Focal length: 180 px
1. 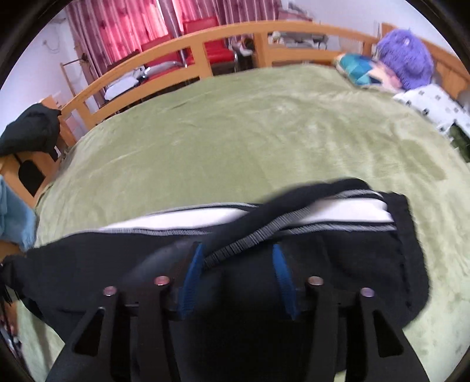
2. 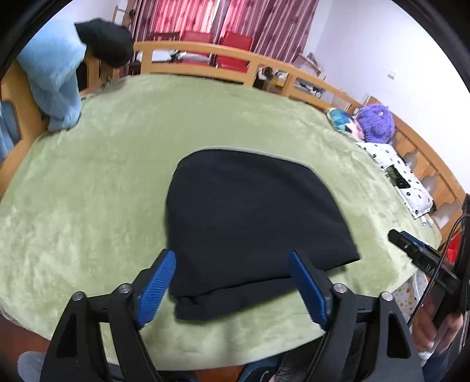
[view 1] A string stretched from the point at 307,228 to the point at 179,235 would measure 6.4 in.
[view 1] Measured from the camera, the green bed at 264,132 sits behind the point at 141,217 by 3.4 in.
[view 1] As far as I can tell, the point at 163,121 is 19.6 in from the camera.
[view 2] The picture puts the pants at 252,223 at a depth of 9.7 in.
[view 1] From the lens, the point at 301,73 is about 22.6 in away.
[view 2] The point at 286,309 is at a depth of 8.9 in.
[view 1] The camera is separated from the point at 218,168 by 12.4 in.
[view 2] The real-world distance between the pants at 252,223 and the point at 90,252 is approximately 9.7 in.
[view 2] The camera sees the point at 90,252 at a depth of 7.8 in.
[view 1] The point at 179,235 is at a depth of 9.1 in.
